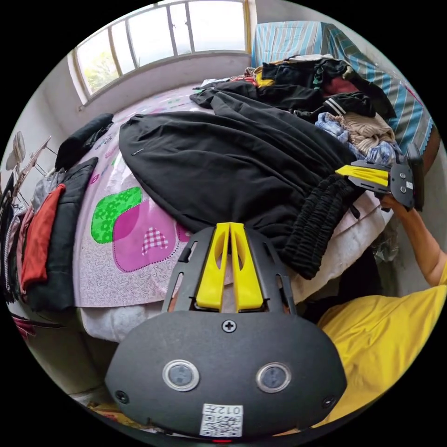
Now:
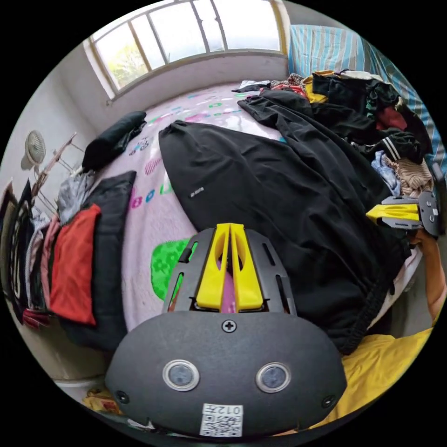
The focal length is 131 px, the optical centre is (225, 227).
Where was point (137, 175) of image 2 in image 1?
[98, 160]
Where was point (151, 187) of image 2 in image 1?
[107, 165]
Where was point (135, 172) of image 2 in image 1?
[97, 158]
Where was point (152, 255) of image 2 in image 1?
[96, 209]
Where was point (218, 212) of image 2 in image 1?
[151, 165]
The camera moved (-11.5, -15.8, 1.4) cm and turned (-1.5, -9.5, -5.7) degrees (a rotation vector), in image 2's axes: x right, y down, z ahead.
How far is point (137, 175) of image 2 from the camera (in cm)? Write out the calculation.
Same point in image 1: (98, 160)
Lens distortion: too large to triangulate
Depth by eye ≈ 47.1 cm
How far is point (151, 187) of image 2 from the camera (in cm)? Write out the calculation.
Same point in image 1: (107, 165)
Lens distortion: too large to triangulate
Depth by eye ≈ 40.8 cm
